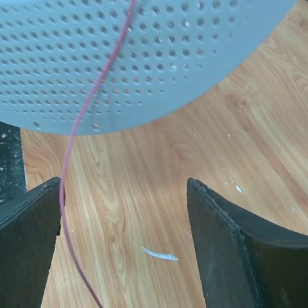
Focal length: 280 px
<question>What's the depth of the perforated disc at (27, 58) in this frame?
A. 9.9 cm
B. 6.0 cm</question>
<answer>A.</answer>
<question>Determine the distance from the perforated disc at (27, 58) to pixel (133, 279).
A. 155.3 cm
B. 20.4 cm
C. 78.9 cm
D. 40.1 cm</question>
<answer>B.</answer>
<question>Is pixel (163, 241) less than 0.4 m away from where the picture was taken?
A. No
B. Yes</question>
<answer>B.</answer>
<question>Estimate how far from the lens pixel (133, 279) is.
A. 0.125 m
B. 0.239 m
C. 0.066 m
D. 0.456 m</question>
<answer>B.</answer>
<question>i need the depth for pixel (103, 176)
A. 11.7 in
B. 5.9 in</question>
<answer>A.</answer>
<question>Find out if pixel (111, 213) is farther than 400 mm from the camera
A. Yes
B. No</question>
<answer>B.</answer>
